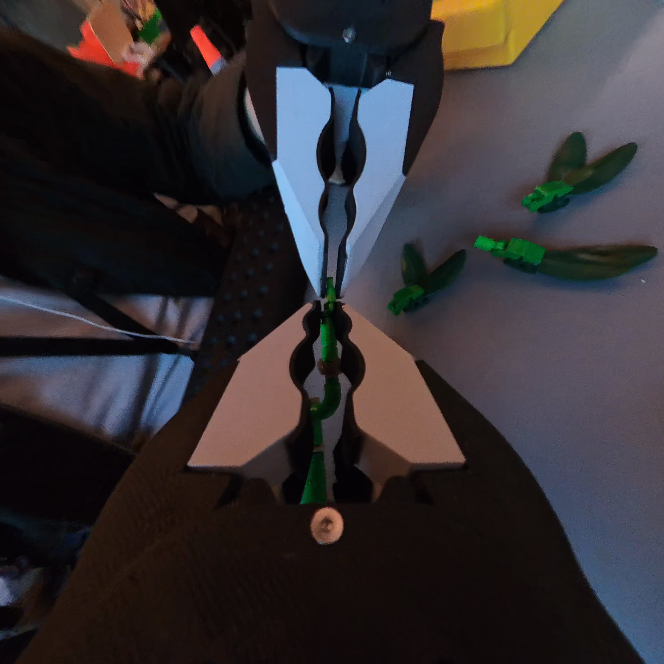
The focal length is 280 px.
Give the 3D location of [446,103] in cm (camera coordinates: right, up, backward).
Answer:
(9.5, 18.9, -23.1)

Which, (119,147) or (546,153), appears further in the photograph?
(119,147)

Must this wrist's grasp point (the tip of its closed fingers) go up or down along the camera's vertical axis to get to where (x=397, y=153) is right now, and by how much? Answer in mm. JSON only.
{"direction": "up", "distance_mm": 70}

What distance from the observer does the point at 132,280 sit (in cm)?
26.9

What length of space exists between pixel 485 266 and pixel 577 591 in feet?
0.494

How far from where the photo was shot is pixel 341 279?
0.137 meters

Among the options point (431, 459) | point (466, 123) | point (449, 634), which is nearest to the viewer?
point (449, 634)

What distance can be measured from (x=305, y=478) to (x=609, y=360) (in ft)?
0.461

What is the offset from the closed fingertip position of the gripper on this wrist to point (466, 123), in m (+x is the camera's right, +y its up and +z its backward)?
(0.103, 0.145, -0.058)

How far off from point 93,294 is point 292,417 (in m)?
0.271

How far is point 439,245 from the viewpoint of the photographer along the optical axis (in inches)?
7.23

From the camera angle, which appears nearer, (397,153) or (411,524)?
(411,524)

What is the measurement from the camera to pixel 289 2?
0.121 metres

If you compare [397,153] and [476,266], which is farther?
[476,266]

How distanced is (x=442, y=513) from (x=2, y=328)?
340 mm

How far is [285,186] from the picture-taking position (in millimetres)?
129

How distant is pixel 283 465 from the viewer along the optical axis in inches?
2.76

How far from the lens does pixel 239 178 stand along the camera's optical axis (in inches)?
11.57

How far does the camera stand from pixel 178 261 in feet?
0.974

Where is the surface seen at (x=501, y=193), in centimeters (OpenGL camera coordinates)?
(10.6, 8.6, -17.4)

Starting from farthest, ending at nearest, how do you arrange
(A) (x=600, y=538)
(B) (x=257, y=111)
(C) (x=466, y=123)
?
1. (C) (x=466, y=123)
2. (B) (x=257, y=111)
3. (A) (x=600, y=538)

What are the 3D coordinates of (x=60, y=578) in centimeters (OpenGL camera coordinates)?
(-19.5, -17.6, -19.9)

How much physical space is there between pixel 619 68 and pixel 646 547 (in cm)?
24.8

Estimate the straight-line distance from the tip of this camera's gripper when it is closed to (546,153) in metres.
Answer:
0.163

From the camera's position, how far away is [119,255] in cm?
27.0

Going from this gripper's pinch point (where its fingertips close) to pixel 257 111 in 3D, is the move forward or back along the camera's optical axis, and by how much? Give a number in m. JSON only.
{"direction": "back", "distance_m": 0.028}

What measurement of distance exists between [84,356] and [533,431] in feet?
1.120
